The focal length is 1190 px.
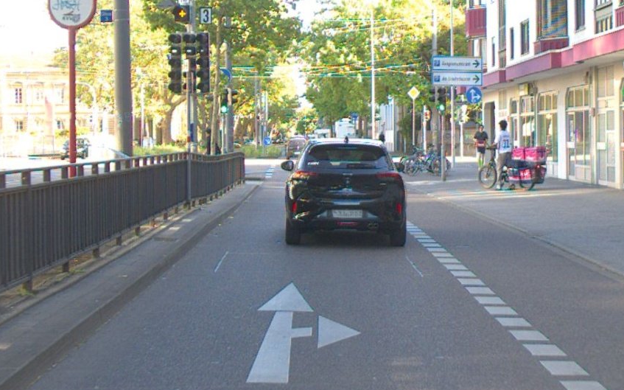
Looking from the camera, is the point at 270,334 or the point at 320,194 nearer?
the point at 270,334

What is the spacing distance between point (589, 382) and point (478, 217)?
15.2 meters

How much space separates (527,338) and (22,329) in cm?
374

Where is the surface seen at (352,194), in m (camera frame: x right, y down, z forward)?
(0.53, -0.01, 15.76)

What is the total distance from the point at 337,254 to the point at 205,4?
63.1 ft

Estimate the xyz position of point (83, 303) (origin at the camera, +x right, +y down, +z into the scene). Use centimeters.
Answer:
(-181, 81, 959)

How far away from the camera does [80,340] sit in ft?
27.7

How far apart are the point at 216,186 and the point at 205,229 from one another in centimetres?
968

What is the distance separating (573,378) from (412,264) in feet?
21.9

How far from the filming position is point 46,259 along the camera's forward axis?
10.2 meters

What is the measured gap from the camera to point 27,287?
9720mm

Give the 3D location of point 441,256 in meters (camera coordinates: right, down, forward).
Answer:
(1.66, 0.75, 15.15)

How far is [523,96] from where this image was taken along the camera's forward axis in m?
47.3

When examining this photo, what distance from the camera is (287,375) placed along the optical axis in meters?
7.58

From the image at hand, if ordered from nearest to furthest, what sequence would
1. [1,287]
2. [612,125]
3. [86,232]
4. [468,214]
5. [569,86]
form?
[1,287] → [86,232] → [468,214] → [612,125] → [569,86]

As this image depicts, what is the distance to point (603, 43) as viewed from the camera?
29.4m

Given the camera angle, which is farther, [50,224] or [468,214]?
[468,214]

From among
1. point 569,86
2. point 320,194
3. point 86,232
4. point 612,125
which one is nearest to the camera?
point 86,232

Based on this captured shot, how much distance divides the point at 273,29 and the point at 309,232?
20025 mm

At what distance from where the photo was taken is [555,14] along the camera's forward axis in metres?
38.8

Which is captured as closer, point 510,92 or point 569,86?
point 569,86

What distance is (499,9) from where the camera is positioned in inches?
2058

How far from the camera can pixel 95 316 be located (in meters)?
9.01
